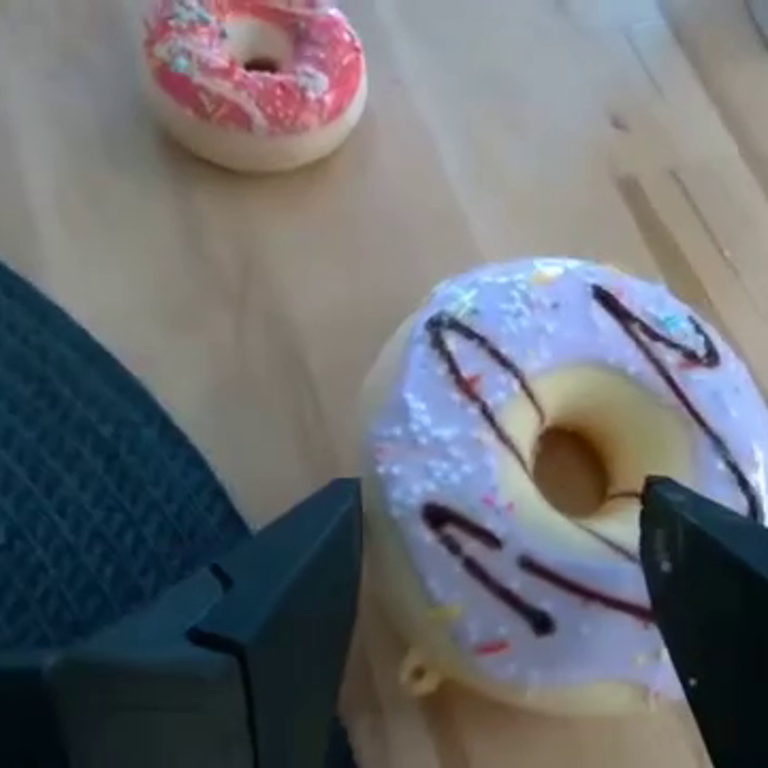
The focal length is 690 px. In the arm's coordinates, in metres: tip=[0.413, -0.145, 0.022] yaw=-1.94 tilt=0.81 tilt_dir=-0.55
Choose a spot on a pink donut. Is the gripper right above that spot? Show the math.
Pink donut: pixel (257, 84)
Going straight down, the gripper lands at: (511, 504)
Offset right in the image ≈ -0.049 m
Offset up in the image ≈ 0.084 m
Image right, in the arm's axes = (cos(yaw), sin(yaw)) = (cos(-1.94), sin(-1.94)) = (-0.361, -0.933)
Image up, in the arm's axes = (-sin(yaw), cos(yaw)) = (0.933, -0.361)
Move = offset right × image right + offset up × image up = -0.049 × (-0.361, -0.933) + 0.084 × (0.933, -0.361) = (0.096, 0.015) m
New position = tip + move = (0.413, -0.145) + (0.096, 0.015) = (0.509, -0.130) m
Distance to move = √(0.096² + 0.015²) = 0.097 m
Lined up (within 0.02 m)? 0.097 ≥ 0.02, so no
